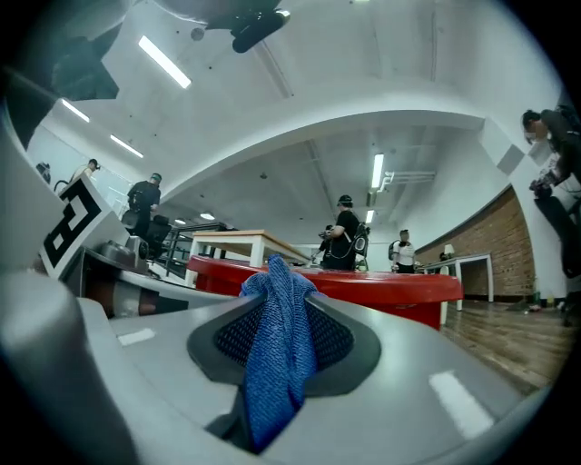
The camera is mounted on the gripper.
Q: Is the point at x=366, y=173 more distant from the camera than 710cm?
A: no
Q: what is distance between the point at x=241, y=241 and the point at x=198, y=173
Use centimetres.
A: around 246cm
Q: depth from camera for the point at x=326, y=126
Use centimetres.
A: around 134cm
Q: If I'm looking through this camera, how far away is the point at x=270, y=174, in centimetres?
A: around 386cm
